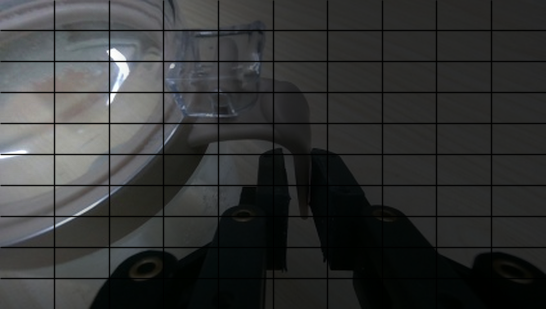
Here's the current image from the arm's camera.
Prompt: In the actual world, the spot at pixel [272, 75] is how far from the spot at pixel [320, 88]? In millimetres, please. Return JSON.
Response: {"result_mm": 35}

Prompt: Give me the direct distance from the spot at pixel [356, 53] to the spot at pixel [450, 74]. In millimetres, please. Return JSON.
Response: {"result_mm": 65}

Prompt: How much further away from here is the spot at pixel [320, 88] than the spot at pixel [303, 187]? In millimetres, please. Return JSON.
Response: {"result_mm": 92}

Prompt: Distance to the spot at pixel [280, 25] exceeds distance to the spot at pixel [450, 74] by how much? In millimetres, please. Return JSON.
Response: {"result_mm": 34}

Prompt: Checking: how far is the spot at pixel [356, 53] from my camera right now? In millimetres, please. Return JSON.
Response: {"result_mm": 204}

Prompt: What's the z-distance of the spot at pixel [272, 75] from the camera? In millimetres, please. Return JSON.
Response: {"result_mm": 195}

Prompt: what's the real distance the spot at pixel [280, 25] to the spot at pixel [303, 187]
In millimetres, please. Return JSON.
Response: {"result_mm": 173}

